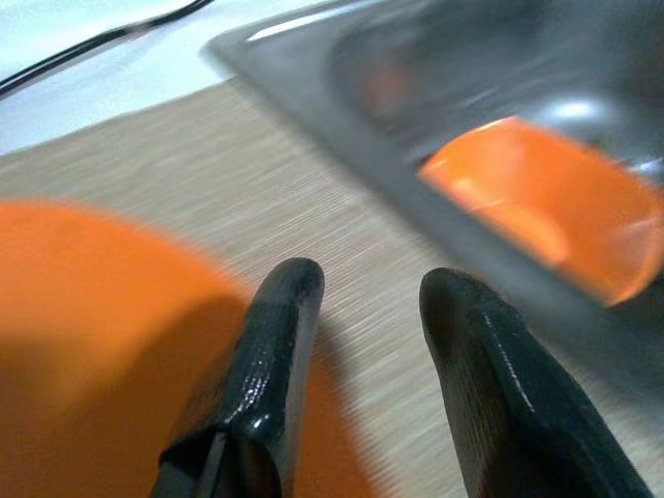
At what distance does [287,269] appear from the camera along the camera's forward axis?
0.315 feet

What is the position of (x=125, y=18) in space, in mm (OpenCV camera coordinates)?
(-155, -171, 308)

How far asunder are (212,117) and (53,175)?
0.281ft

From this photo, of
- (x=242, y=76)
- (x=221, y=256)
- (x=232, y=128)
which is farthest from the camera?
(x=242, y=76)

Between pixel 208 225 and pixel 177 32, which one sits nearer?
pixel 208 225

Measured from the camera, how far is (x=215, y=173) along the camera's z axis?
202 mm

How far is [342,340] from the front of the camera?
138 mm

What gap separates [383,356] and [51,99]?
263mm

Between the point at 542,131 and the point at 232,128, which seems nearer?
the point at 232,128

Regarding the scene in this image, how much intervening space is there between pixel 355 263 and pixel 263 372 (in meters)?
0.100

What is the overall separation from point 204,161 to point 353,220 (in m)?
0.087

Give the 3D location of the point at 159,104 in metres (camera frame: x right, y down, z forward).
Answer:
(-0.105, -0.087, 0.250)

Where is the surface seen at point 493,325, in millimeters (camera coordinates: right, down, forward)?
(27, 13, 70)

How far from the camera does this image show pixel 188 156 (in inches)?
8.37

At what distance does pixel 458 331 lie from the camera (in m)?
0.078

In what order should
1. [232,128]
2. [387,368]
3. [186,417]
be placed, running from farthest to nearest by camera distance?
[232,128] → [387,368] → [186,417]

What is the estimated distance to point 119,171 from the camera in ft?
0.680

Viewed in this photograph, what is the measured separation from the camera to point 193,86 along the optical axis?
0.858ft

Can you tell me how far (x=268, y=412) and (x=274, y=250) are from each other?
112mm

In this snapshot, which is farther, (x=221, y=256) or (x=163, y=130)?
(x=163, y=130)

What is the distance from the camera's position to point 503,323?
0.231ft

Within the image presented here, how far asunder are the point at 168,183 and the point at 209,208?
0.030 m

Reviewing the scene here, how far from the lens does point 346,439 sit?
11.7 cm
